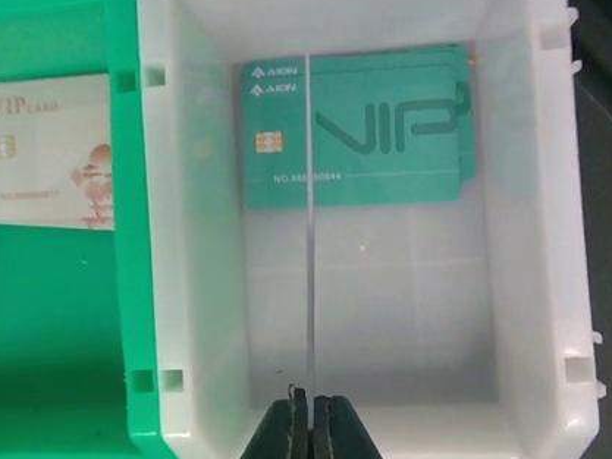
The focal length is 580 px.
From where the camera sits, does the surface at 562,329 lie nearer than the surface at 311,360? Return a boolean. True
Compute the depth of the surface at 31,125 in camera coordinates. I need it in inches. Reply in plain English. The surface at 31,125 lies at roughly 9.6 inches from the camera.
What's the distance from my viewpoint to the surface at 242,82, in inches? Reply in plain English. The camera is separated from the surface at 242,82 by 9.5 inches.
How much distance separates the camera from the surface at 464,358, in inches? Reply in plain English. The surface at 464,358 sits 9.1 inches from the camera.
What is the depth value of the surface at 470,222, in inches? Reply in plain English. The distance from the camera to the surface at 470,222 is 9.1 inches.
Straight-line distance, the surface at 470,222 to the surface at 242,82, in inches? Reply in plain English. Measured point to point, the surface at 470,222 and the surface at 242,82 are 4.3 inches apart.
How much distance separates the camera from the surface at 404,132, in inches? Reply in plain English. Along the camera's viewing axis, the surface at 404,132 is 9.1 inches out.
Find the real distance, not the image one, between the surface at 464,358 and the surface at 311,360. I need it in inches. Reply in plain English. Straight-line distance, the surface at 464,358 to the surface at 311,360: 2.4 inches.
